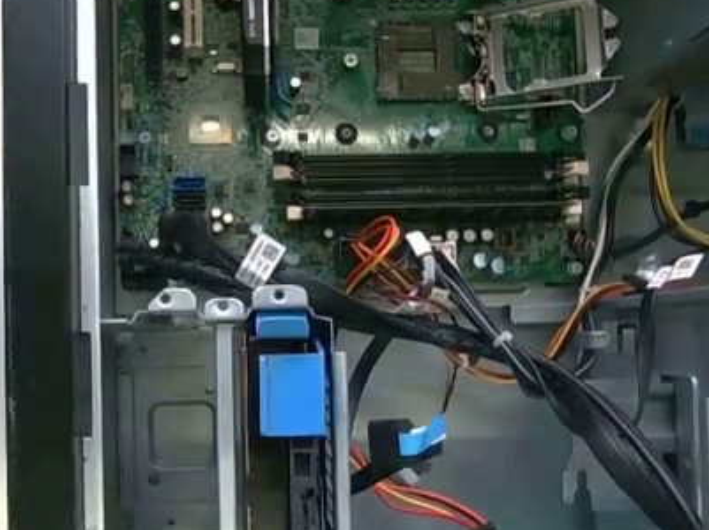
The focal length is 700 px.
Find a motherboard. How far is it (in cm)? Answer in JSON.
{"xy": [345, 57], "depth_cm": 36.7}
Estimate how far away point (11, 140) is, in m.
0.208
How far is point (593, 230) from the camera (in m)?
0.373
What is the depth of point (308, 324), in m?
0.222
